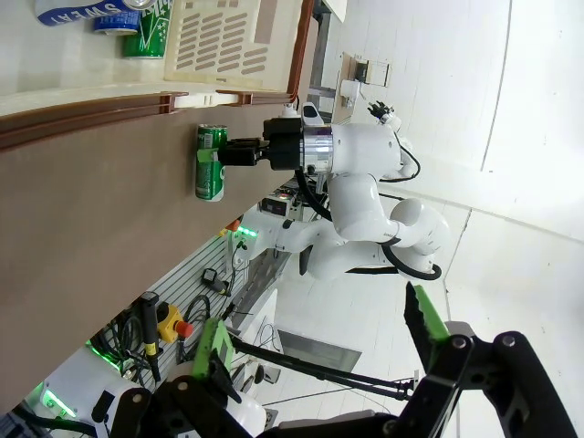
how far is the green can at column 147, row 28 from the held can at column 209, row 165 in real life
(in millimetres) Estimated: 265 mm.
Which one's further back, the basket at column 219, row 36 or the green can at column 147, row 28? The basket lies farther out.
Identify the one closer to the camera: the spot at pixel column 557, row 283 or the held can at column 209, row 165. I'd say the held can at column 209, row 165.
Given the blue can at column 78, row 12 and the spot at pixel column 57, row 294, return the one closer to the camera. It's the blue can at column 78, row 12.
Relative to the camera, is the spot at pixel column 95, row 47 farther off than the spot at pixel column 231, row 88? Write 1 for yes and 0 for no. 0
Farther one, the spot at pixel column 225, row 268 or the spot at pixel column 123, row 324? The spot at pixel column 225, row 268, I'd say.
